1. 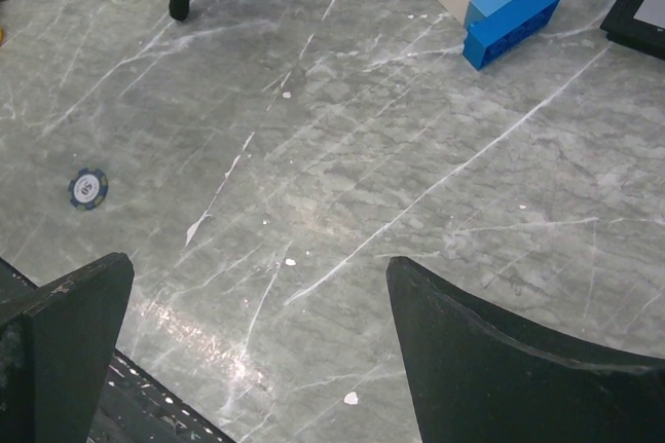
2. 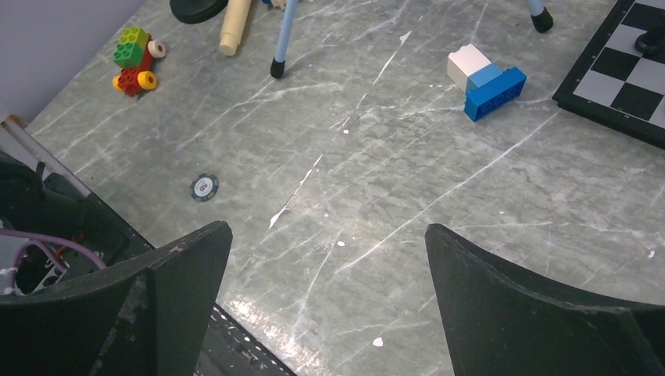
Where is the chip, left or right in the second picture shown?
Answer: Left
